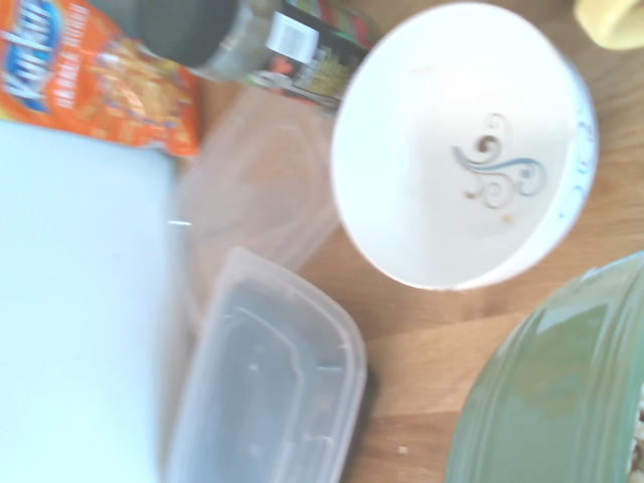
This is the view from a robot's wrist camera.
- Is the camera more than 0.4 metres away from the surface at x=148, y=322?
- Yes
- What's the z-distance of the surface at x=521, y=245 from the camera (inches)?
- 10.1 inches or so.
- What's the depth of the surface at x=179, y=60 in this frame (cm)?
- 29.8 centimetres.
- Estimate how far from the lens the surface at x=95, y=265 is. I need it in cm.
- Estimated at 46.7 centimetres.
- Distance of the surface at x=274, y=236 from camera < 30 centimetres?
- No
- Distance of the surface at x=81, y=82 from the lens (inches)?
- 18.4 inches, roughly.
